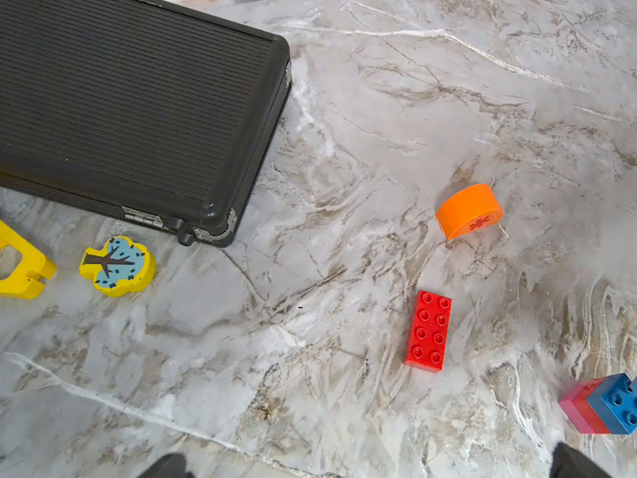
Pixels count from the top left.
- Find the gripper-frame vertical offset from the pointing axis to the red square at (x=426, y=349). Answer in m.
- 0.124 meters down
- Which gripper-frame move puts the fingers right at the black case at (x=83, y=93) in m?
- 0.251 meters left, 0.064 meters up and 0.287 meters forward
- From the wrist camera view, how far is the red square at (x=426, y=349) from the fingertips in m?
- 0.236 meters
